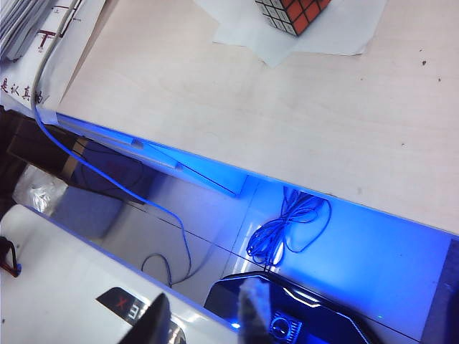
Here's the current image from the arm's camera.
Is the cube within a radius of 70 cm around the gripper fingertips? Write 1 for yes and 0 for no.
1
